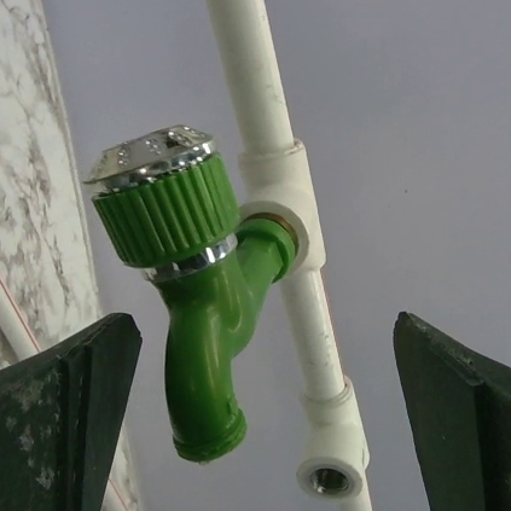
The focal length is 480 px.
Input: Starting from the middle of the photo, should the arm slide left or right to touch the green faucet?
Output: left
Input: Suppose each object is pasted where the other one was. Is the green faucet now to the right or left of the white tee fitting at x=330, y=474?
Output: right
